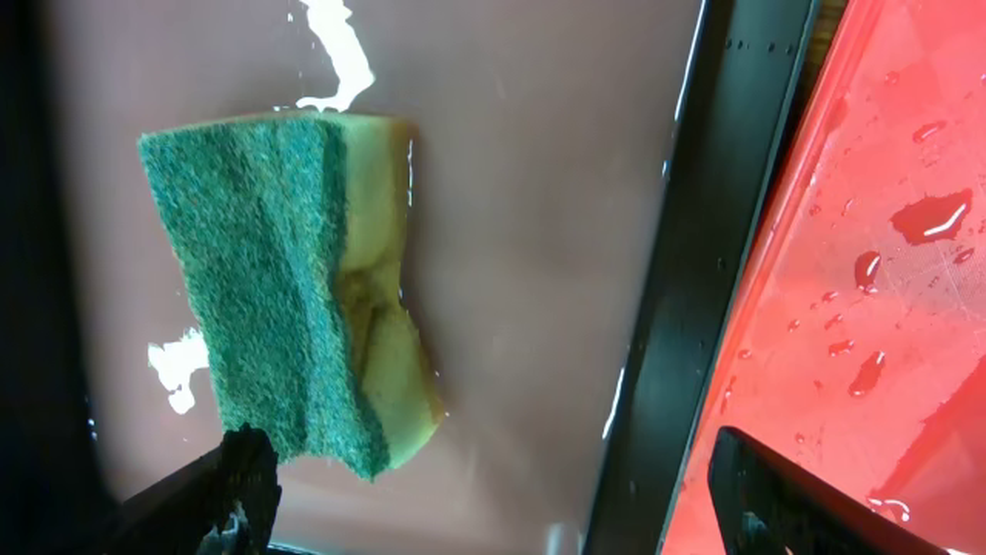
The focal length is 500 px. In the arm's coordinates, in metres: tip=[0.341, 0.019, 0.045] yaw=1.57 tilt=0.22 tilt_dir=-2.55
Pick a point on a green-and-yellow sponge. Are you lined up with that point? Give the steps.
Green-and-yellow sponge: pixel (285, 285)
Where the gripper would land: (515, 341)
Gap right in the image ≈ -0.056 m
Gap up in the image ≈ 0.023 m
Image right, in the arm's axes = (cos(yaw), sin(yaw)) = (cos(1.57), sin(1.57)) = (0.001, 1.000)
Image up, in the arm's axes = (-sin(yaw), cos(yaw)) = (-1.000, 0.001)
Move = gap right × image right + gap up × image up = -0.056 × (0.001, 1.000) + 0.023 × (-1.000, 0.001) = (-0.023, -0.056) m
Goal = tip + move = (0.341, 0.019) + (-0.023, -0.056) = (0.318, -0.037) m
Distance to move = √((-0.023)² + (-0.056)²) = 0.061 m
Lined up (within 0.02 m)? 0.061 ≥ 0.02, so no
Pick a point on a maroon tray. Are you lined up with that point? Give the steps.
Maroon tray: pixel (848, 324)
Where the gripper would land: (515, 341)
Gap right in the image ≈ 0.093 m
Gap up in the image ≈ 0.010 m
Image right, in the arm's axes = (cos(yaw), sin(yaw)) = (cos(1.57), sin(1.57)) = (0.001, 1.000)
Image up, in the arm's axes = (-sin(yaw), cos(yaw)) = (-1.000, 0.001)
Move = gap right × image right + gap up × image up = 0.093 × (0.001, 1.000) + 0.010 × (-1.000, 0.001) = (-0.010, 0.093) m
Goal = tip + move = (0.341, 0.019) + (-0.010, 0.093) = (0.331, 0.112) m
Distance to move = √((-0.010)² + 0.093²) = 0.094 m
Lined up (within 0.02 m)? 0.094 ≥ 0.02, so no
